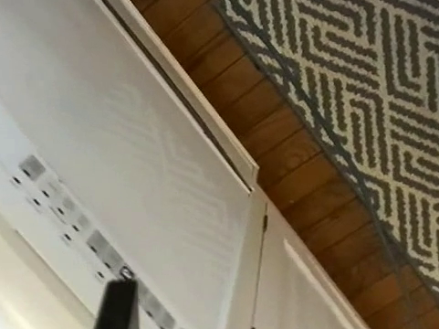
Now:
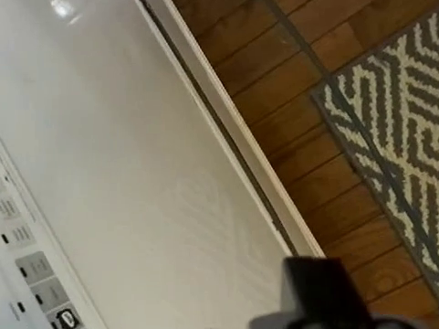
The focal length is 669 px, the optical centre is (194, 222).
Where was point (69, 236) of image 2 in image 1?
[103, 209]
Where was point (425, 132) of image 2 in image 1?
[314, 29]
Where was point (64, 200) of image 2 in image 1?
[90, 181]
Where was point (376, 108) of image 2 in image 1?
[271, 11]
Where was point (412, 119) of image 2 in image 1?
[303, 18]
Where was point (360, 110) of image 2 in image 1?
[257, 14]
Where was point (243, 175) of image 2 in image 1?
[174, 95]
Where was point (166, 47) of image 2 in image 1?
out of view
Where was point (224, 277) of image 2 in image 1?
[191, 198]
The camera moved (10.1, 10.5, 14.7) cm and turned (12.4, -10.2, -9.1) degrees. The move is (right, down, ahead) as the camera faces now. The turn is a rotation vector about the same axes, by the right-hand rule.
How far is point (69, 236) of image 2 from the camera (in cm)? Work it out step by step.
Match in image 1: (103, 209)
Lens distortion: small
Without the rotation = (103, 209) rotated by (-12.4, 10.2, 9.1) degrees = (214, 350)
Disparity in x = 214 - 69 = 145 px
Pixels from centre = 214 - 194 = 20 px
Depth = (focal length * move right - pixels from centre * move ahead) / disparity = (669 * 10.1 - 20 * 14.7) / 145 = (6756.9 - 294) / 145 = 6462.9 / 145 = 44.6 cm
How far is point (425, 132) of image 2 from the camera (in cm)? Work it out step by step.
Match in image 1: (314, 29)
Lens distortion: small
Without the rotation = (314, 29) rotated by (-12.4, 10.2, 9.1) degrees = (454, 204)
Disparity in y = 204 - 132 = 72 px
Pixels from centre = 204 - 222 = -18 px
Depth = (focal length * move down - pixels from centre * move ahead) / disparity = (669 * 10.5 - (-18) * 14.7) / 72 = (7024.5 - (-264.6)) / 72 = 7289.1 / 72 = 101.2 cm
